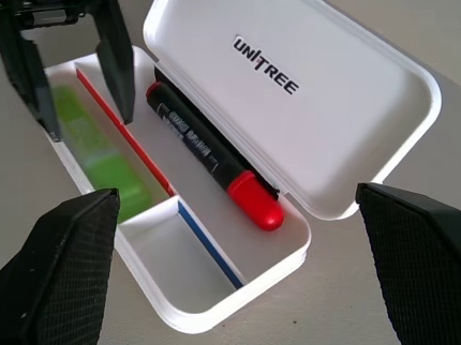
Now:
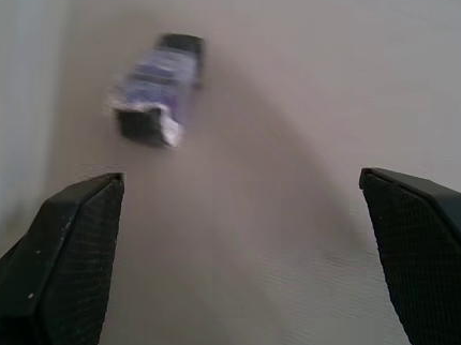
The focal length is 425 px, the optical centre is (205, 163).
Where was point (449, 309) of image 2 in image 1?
on the gripper
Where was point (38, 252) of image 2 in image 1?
on the gripper
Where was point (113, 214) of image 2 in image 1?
on the gripper
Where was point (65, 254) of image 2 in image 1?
on the gripper
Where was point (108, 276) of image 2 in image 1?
on the gripper
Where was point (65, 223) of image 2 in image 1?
on the gripper
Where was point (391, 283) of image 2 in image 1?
on the gripper
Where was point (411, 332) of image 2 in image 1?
on the gripper
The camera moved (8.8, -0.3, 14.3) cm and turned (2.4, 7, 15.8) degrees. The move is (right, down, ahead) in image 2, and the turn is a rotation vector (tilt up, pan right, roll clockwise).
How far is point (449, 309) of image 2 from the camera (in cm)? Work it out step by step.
Match in image 1: it moves with the camera, so can't triangulate
Depth by eye: about 6.6 cm
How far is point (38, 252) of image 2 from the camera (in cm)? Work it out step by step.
Match in image 1: it moves with the camera, so can't triangulate
Depth by eye: about 6.4 cm
